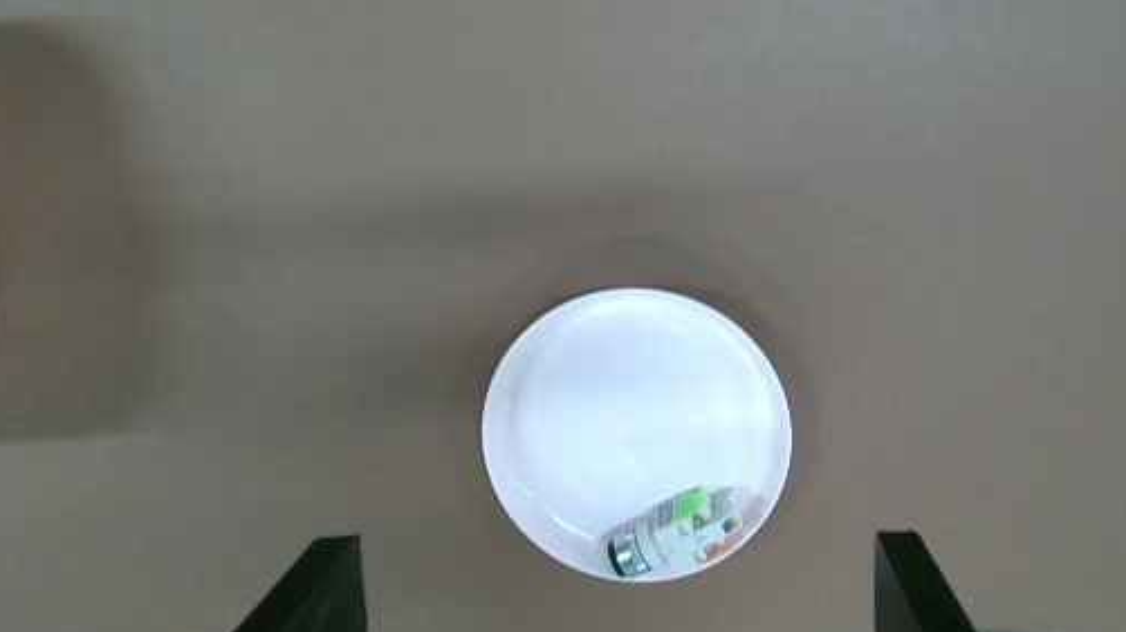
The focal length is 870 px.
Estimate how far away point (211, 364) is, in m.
0.54
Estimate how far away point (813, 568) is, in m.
0.54
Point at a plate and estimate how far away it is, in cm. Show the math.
Location: (633, 400)
Endpoints: (531, 540), (740, 330)
Span in pixels = √((740 − 531)² + (540 − 330)²) = 296 px
Actual span ≈ 18.3 cm
Depth = focal length × actual span / span in pixels = 870 × 18.3 / 296 = 53.8 cm
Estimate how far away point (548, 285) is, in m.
0.52
